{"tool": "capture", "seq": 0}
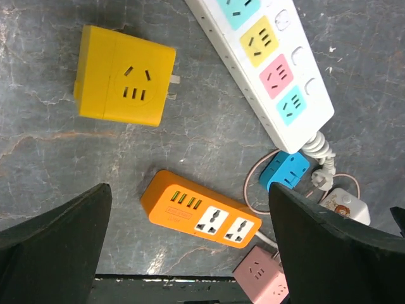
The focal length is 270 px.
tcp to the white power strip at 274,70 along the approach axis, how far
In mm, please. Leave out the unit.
153
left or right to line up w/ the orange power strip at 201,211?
right
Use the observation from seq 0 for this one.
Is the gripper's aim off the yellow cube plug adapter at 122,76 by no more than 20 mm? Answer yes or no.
No
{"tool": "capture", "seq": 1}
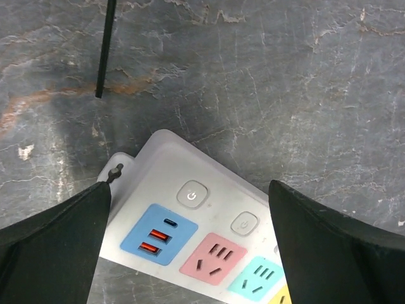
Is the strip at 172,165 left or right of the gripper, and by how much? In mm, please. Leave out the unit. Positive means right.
-8
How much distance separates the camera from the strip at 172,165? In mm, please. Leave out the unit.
140
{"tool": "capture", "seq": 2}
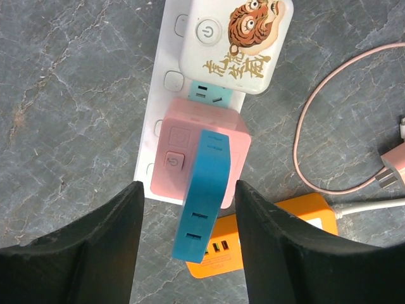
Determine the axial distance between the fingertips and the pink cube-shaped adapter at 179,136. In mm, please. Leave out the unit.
39
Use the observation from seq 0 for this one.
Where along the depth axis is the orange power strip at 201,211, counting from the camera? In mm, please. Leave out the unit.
302
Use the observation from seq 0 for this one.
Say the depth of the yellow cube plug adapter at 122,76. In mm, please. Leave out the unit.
182
